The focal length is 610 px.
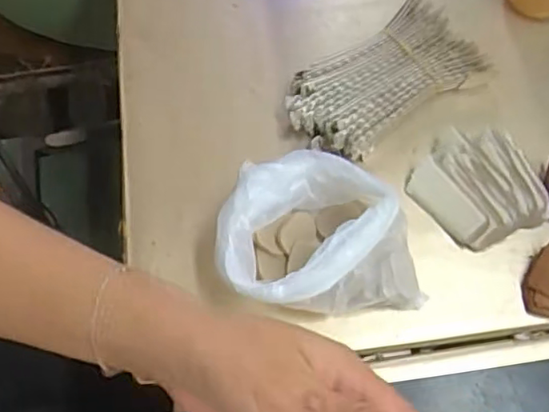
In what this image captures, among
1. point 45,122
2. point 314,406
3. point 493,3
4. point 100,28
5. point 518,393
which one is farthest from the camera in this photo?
point 45,122

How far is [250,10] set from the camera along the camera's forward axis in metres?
0.56

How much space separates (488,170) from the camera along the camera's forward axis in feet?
1.50

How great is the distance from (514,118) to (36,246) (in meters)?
0.38

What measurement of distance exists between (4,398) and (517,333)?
362 mm

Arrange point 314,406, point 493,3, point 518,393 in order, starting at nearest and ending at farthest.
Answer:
point 314,406 < point 518,393 < point 493,3

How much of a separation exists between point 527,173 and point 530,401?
0.17 m

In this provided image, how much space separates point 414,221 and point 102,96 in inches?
23.08

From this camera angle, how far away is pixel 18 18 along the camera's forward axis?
78.9cm

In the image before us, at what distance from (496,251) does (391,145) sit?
0.385ft

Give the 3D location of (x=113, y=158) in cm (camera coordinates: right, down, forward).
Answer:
(-31.3, -9.3, 119.0)

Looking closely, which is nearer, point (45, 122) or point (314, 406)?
point (314, 406)

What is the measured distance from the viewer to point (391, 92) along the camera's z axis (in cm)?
48.4

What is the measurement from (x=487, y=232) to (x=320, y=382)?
242 millimetres

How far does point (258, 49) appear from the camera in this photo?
0.54 m

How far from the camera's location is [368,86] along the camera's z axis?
488 mm

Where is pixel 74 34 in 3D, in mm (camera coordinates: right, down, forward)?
(-256, -220, 787)

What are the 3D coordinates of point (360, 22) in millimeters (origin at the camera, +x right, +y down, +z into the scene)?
(79, -168, 554)

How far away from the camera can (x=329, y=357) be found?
0.26 m

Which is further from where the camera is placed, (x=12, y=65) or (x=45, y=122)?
(x=45, y=122)

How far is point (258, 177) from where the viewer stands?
41.8 cm

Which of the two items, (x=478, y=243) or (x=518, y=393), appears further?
(x=478, y=243)

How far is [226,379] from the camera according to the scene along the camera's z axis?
0.26 m
